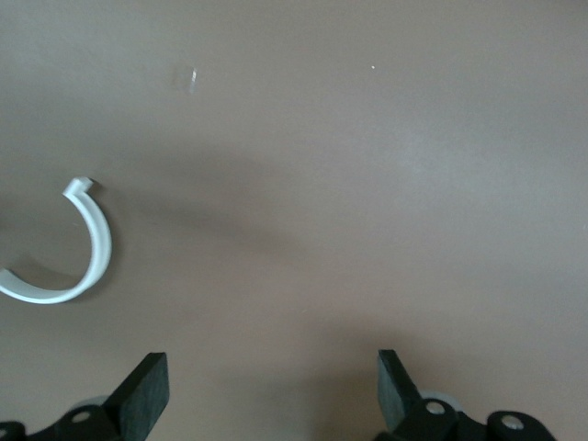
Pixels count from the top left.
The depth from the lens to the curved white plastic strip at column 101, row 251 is 0.429 m.
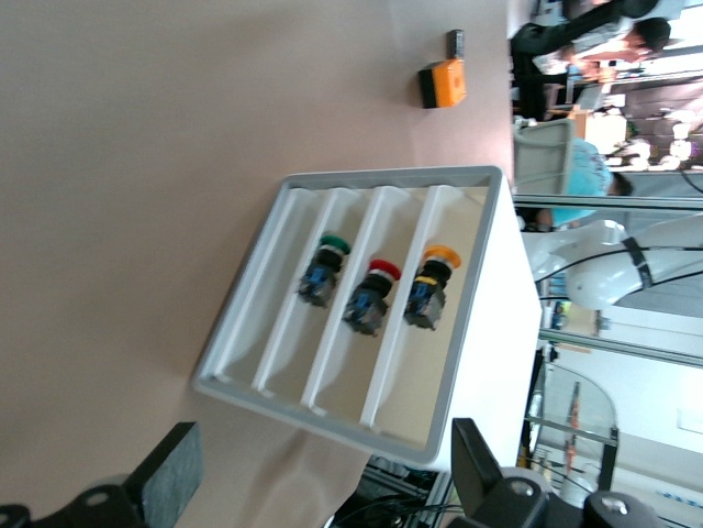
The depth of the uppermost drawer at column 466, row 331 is 0.351 m.
